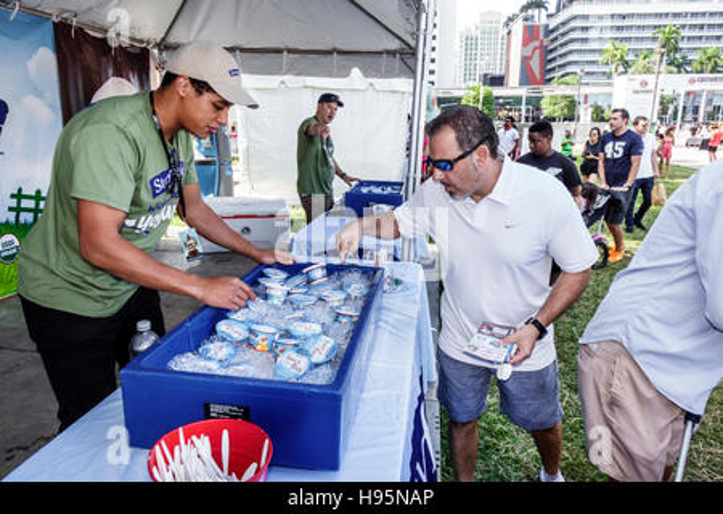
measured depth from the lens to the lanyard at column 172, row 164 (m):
1.56
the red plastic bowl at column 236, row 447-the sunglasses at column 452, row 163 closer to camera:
red plastic bowl
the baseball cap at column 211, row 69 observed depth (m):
1.40
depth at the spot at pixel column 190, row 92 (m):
1.45
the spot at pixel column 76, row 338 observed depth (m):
1.49
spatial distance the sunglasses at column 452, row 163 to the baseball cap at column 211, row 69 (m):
0.66
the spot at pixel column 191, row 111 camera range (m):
1.47
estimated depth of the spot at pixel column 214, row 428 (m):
1.05
